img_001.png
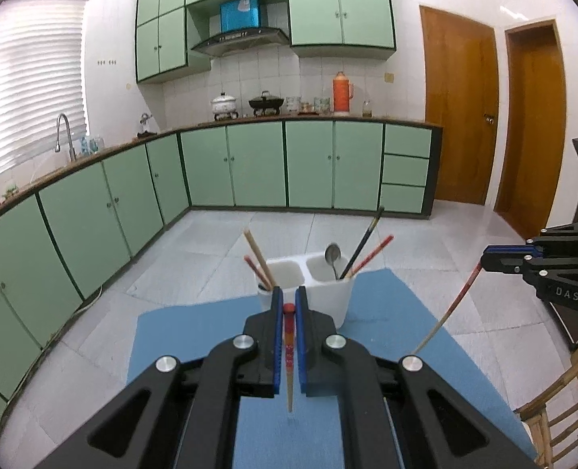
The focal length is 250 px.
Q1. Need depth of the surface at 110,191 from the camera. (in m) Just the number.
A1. 1.21

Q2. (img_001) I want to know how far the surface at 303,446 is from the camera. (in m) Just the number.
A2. 0.23

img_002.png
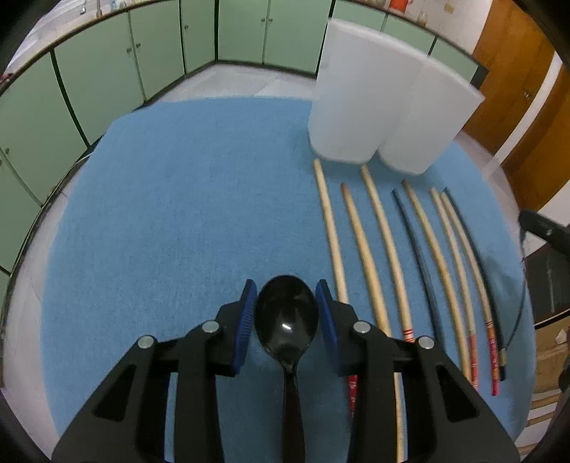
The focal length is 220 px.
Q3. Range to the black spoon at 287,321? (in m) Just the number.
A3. 0.10

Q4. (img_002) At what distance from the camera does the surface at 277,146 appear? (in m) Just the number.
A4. 0.19

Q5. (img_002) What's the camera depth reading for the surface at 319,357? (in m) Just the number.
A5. 0.11

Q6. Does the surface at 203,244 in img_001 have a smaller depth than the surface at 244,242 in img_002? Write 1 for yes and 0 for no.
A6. 0

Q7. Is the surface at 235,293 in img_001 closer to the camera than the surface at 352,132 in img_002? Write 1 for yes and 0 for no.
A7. 0

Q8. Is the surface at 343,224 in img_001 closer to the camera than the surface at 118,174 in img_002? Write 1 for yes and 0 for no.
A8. 0

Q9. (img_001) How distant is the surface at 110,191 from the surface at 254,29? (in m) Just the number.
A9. 1.55

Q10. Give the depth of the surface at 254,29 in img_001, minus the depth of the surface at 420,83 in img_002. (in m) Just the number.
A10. 1.29

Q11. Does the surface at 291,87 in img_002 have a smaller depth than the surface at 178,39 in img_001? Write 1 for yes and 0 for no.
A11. 1

